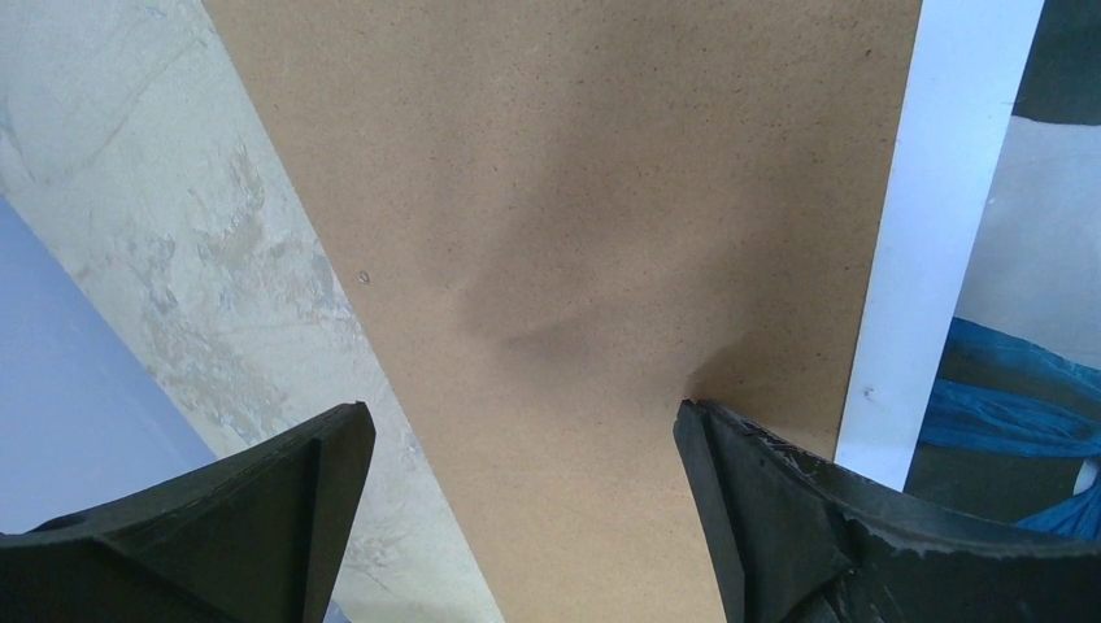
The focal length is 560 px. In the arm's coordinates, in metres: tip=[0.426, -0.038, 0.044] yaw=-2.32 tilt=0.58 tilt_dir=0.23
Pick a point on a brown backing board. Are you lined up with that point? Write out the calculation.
Brown backing board: at (586, 169)
Going straight down, the gripper lands at: (569, 368)
Error right in the picture ≈ 0.004 m
Error up in the picture ≈ 0.060 m
Picture right, in the arm's axes = (cos(yaw), sin(yaw)) = (cos(-2.32), sin(-2.32)) = (-0.681, -0.732)
Picture up, in the arm's axes = (-sin(yaw), cos(yaw)) = (0.732, -0.681)
Move = error right × picture right + error up × picture up = 0.004 × (-0.681, -0.732) + 0.060 × (0.732, -0.681) = (0.041, -0.044) m
Goal = tip + move = (0.426, -0.038) + (0.041, -0.044) = (0.467, -0.082) m
Length of the move = √(0.041² + (-0.044)²) = 0.060 m
Lined up (within 0.02 m)? 0.060 ≥ 0.02, so no
